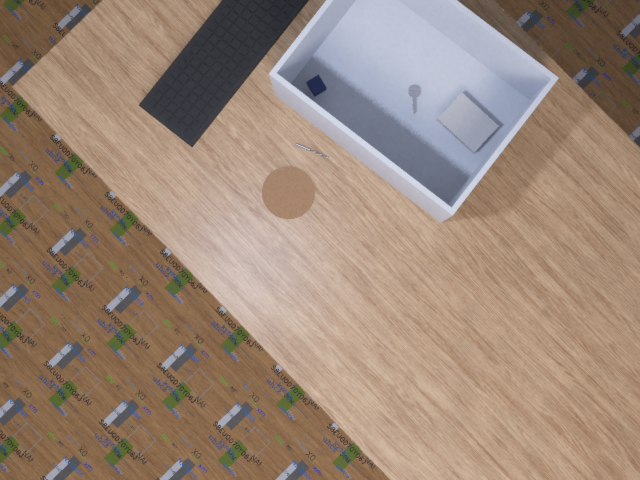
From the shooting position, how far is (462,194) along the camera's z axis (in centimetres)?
192.1

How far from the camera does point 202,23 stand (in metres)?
2.162

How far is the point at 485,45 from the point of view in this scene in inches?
79.60

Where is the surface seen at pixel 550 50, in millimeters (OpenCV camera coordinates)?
(635, -522, 3085)

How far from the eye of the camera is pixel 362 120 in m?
2.147

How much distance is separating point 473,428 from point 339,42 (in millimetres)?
780

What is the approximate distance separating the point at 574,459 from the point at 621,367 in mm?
196

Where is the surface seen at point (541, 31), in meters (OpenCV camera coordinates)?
(0.611, -0.575, 3.087)

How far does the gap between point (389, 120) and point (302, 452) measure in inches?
48.15

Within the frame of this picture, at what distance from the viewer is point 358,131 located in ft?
7.041

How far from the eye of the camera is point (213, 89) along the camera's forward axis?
2.139 meters

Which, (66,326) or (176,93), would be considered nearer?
(176,93)

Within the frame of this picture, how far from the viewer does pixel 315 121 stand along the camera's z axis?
207.8 centimetres

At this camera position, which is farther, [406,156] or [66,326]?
[66,326]

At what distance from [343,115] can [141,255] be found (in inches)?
43.60

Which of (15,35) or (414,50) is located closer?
(414,50)

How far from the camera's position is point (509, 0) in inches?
121.74

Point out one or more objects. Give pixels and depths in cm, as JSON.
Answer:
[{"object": "coaster", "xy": [288, 192], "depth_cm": 214.2}, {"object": "box", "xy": [467, 122], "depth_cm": 212.2}]
